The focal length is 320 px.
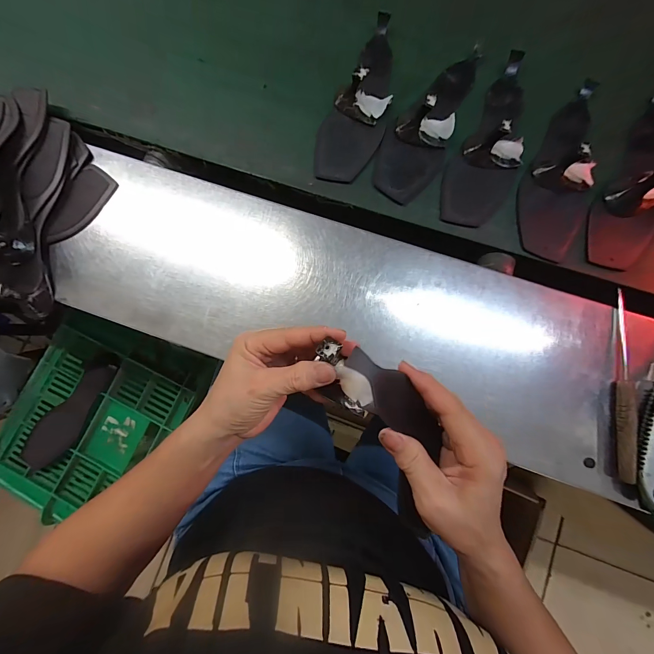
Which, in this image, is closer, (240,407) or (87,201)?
(240,407)

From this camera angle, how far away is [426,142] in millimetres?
403

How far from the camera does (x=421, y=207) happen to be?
0.397 metres

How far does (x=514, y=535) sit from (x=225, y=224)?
3.432ft

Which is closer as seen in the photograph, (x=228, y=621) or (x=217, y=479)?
(x=228, y=621)

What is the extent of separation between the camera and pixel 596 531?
1.067 m

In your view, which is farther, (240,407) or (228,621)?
(240,407)

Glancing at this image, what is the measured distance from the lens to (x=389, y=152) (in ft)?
1.345

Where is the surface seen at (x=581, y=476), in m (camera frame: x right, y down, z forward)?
(0.265, 0.156, 0.335)

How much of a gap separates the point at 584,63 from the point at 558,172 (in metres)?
0.181

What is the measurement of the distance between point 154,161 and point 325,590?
0.506 metres

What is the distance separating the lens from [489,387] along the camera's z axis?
1.144ft

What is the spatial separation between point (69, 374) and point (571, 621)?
1.638 m

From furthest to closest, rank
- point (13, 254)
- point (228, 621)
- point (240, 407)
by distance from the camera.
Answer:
point (13, 254) > point (240, 407) > point (228, 621)

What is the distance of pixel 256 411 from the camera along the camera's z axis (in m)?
0.245

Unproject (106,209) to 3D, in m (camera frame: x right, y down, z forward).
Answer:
(-0.269, -0.142, 0.385)

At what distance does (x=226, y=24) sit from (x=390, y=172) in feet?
1.063

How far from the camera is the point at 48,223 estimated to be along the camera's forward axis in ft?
1.229

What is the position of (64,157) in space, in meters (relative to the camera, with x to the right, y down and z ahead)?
(-0.318, -0.205, 0.384)

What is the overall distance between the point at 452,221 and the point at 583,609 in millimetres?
1420

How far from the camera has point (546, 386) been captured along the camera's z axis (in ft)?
1.140

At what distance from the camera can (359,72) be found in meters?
0.379

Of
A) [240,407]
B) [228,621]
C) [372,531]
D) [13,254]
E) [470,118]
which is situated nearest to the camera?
[228,621]
